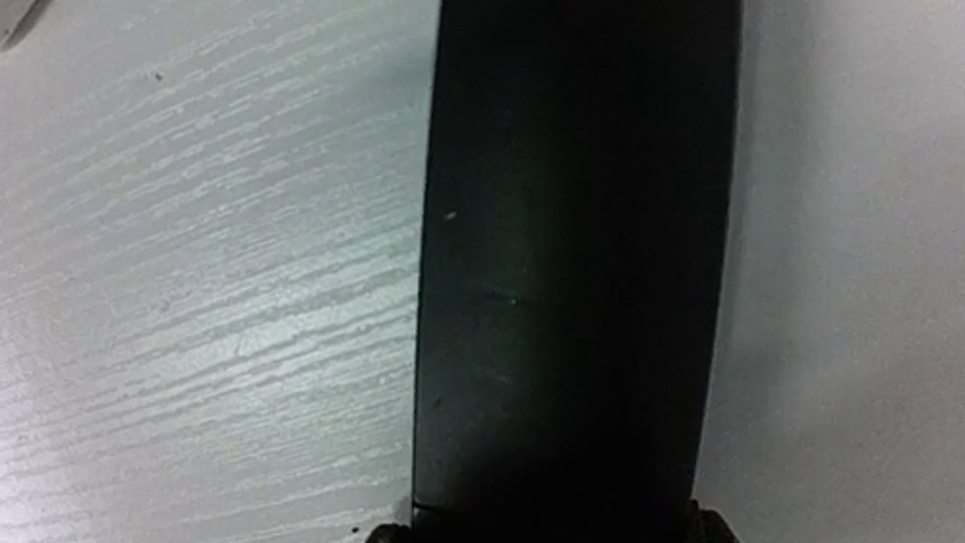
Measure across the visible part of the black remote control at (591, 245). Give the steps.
Actual size ≈ 3.7 cm
Endpoints: (423, 233), (722, 255)
Apparent size = √((722 - 423)² + (255 - 233)²) = 300 px
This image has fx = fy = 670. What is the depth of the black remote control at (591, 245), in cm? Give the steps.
Distance from the camera = focal length · actual size / apparent size = 670 · 3.7 / 300 = 8.3 cm
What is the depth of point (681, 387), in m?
0.080
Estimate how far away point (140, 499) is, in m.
0.095
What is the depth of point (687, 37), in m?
0.076
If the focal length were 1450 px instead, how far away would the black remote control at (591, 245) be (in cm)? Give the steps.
Distance from the camera = focal length · actual size / apparent size = 1450 · 3.7 / 300 = 17.9 cm
